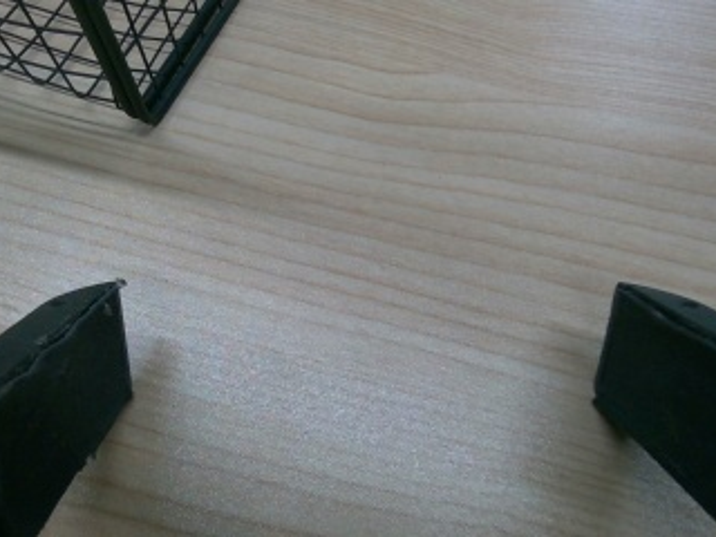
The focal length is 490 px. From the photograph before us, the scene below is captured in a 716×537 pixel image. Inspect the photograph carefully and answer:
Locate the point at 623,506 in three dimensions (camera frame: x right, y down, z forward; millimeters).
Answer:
(47, 43, 90)

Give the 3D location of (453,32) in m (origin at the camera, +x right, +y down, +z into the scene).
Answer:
(0.028, -0.070, 0.145)

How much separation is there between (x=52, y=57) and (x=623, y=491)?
0.168m

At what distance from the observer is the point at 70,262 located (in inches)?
4.10

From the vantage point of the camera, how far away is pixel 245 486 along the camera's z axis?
0.285 ft

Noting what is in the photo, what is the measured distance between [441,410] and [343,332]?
0.025 meters

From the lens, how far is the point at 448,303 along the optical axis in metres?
0.106

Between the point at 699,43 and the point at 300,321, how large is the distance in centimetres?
14.1

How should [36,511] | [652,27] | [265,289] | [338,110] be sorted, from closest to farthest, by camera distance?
[36,511], [265,289], [338,110], [652,27]

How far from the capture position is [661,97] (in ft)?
0.450

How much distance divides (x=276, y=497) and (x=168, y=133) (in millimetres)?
91

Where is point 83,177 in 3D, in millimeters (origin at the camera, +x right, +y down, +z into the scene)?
(-68, -22, 115)

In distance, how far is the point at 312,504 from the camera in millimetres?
86

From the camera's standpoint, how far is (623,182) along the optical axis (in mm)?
123

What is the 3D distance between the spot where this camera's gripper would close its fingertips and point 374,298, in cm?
0.8

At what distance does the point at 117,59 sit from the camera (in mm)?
100

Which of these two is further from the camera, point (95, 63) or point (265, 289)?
point (95, 63)

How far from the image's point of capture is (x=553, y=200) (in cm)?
11.9

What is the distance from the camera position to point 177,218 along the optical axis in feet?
0.365

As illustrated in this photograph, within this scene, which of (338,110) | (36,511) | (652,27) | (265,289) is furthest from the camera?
(652,27)

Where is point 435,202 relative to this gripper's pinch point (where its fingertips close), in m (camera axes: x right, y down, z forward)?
(0.018, -0.022, 0.005)

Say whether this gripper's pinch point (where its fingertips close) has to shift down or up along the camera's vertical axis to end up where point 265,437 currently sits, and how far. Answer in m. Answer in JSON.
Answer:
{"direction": "down", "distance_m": 0.026}

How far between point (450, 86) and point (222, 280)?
0.082 metres

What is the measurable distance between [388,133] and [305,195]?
29mm

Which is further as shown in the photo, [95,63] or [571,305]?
[95,63]

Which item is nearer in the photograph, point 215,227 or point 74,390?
point 74,390

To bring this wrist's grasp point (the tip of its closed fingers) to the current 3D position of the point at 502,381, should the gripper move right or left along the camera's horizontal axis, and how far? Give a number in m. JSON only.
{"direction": "right", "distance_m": 0.029}
